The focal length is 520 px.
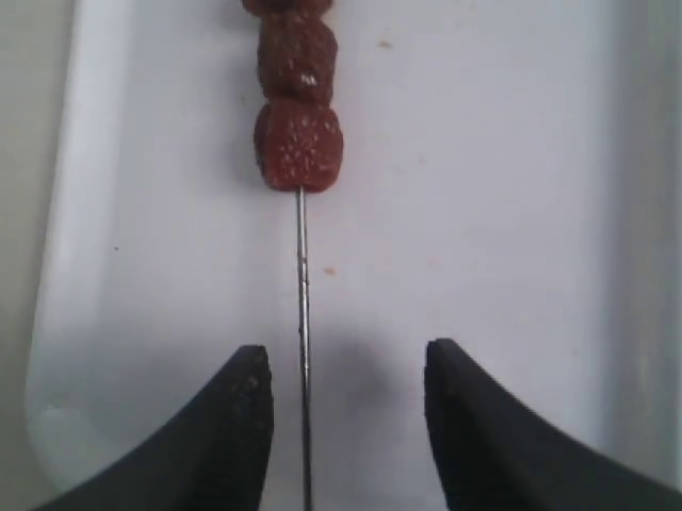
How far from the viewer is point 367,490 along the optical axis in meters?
0.141

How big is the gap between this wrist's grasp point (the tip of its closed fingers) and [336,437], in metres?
0.034

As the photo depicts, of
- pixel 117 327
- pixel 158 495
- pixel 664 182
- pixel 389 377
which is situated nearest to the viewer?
pixel 158 495

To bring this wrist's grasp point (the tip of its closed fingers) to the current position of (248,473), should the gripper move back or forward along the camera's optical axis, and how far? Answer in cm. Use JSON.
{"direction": "back", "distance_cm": 2.4}

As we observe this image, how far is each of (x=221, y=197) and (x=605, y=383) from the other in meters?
0.119

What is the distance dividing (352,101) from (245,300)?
6.8 cm

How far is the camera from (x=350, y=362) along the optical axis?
0.482 feet

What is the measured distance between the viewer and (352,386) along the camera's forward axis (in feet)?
0.478

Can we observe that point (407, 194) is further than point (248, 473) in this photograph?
Yes

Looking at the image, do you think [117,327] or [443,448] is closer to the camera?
[443,448]

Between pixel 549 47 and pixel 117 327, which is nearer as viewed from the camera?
pixel 549 47

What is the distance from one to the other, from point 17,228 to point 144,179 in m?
0.063

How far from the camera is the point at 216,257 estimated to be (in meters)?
0.167

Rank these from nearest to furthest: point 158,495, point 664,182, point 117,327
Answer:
point 158,495, point 664,182, point 117,327

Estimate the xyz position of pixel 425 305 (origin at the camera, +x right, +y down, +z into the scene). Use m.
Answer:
(0.023, 0.019, 0.141)

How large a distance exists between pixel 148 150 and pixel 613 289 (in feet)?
0.486

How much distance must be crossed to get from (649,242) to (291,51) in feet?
0.327

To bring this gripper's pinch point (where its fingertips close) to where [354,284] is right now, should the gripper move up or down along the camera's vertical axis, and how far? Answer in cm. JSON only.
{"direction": "up", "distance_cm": 1.9}

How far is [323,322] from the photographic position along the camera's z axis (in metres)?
0.151

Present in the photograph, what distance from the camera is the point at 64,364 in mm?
180

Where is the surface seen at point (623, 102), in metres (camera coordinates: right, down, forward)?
(0.068, -0.032, 0.128)

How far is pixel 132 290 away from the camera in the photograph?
0.178m

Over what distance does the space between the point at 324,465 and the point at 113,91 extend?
14.5 cm

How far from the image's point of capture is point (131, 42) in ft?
0.624

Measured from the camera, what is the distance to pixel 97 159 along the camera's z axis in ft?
0.613

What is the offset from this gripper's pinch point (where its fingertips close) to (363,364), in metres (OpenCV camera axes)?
(0.005, 0.002, 0.025)

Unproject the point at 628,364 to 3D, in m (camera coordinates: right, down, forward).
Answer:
(0.066, 0.030, 0.122)
